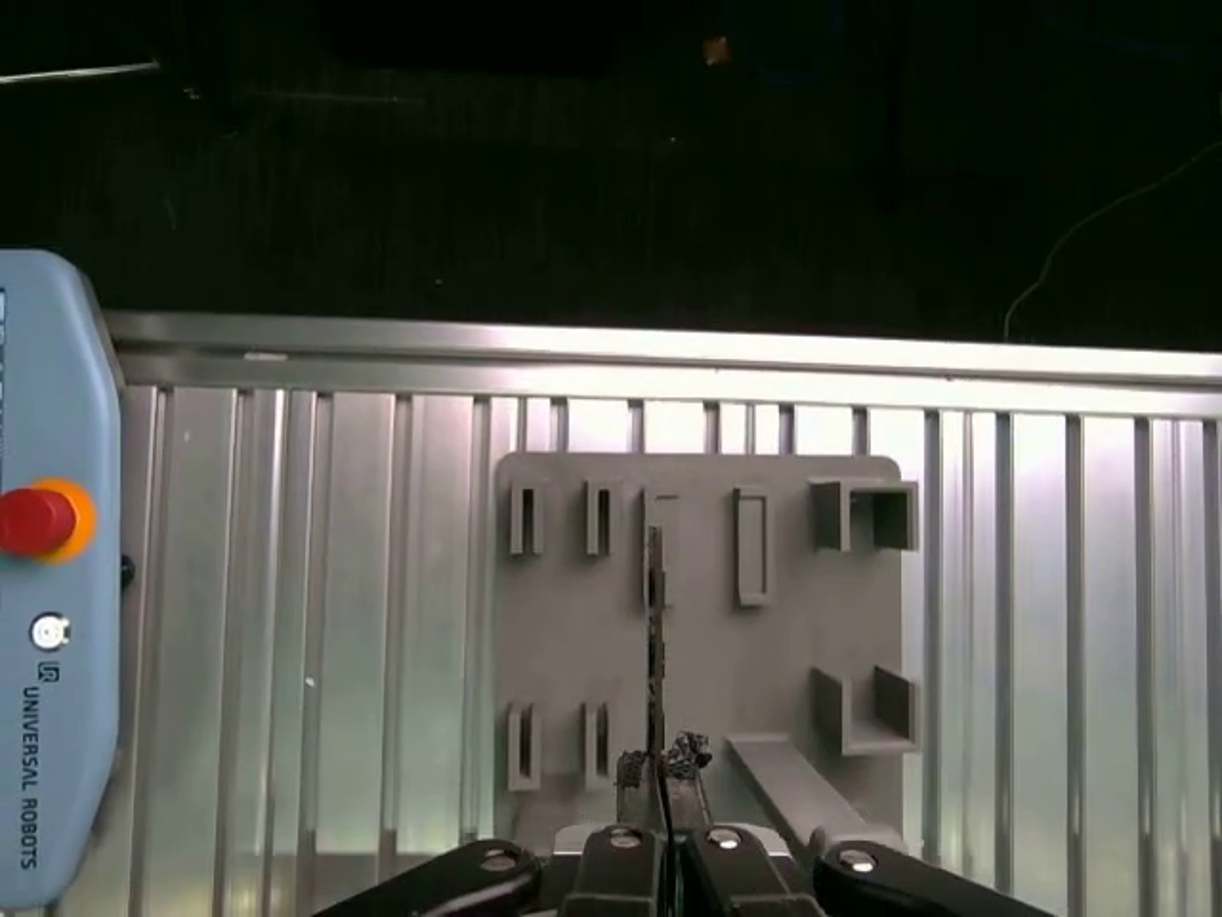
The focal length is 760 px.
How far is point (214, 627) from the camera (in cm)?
37.3
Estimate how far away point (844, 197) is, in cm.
125.4
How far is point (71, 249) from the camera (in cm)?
115.3
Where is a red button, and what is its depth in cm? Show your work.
Position in the image: (35, 516)
Opposite edges: (38, 490), (38, 554)
Size in the image = 554 - 490 = 64 px
True size ≈ 2.8 cm
Distance = focal length · true size / size in the image = 760 · 2.8 / 64 = 33.2 cm
